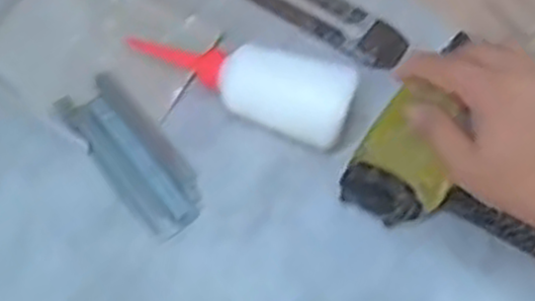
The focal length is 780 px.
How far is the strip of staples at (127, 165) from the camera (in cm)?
58.6
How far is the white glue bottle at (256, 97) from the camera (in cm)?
59.0
